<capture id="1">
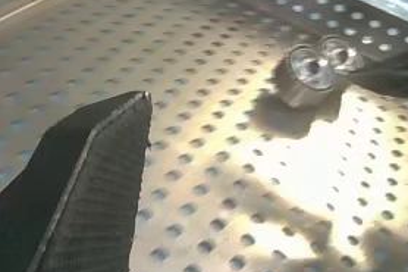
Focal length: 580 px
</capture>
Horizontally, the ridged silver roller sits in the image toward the right.
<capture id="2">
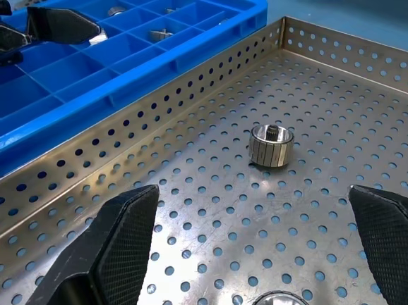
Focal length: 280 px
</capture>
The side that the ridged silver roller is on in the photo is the right.
